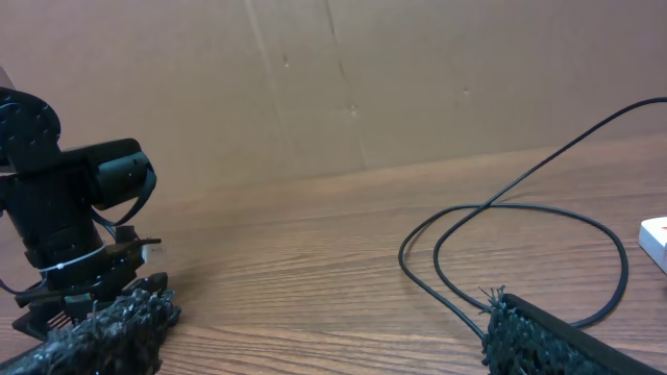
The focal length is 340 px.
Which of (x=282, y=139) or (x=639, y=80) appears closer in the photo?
(x=639, y=80)

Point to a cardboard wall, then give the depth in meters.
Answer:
[417, 73], 0.542 meters

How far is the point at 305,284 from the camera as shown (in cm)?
39.5

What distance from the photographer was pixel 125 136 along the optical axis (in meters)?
0.777

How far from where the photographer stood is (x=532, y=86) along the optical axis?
1.650ft

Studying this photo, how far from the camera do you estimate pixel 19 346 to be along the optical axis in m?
0.443

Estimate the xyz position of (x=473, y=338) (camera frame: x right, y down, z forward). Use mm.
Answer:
(118, 126, 278)

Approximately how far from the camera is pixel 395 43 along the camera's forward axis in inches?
20.97

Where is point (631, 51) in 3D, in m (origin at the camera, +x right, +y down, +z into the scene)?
(0.403, -0.181, 0.450)

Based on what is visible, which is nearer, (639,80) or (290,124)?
(639,80)

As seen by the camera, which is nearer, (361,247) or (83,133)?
(361,247)

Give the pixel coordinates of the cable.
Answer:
[489,204]

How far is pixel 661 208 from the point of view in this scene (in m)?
0.346

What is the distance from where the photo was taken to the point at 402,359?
278 millimetres

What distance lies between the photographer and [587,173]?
0.435 m

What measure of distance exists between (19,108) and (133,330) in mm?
313

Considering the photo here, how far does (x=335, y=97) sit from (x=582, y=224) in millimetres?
407

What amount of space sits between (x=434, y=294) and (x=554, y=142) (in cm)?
36.6

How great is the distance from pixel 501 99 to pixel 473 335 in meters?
0.384
